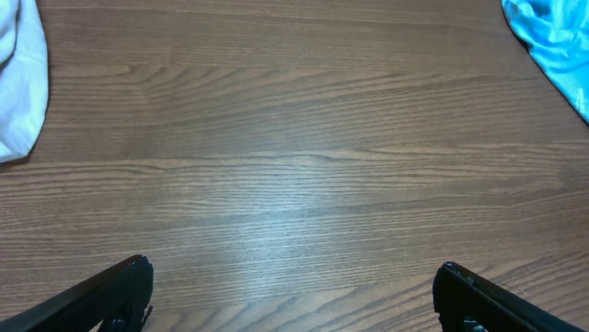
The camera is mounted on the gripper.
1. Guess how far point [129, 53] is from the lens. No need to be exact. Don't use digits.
Thirty-seven centimetres.
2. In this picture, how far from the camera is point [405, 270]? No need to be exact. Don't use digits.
Thirty-five centimetres.
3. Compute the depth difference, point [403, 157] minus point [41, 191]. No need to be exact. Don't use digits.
Ten centimetres.
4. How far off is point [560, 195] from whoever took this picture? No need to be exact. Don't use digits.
Forty-three centimetres.
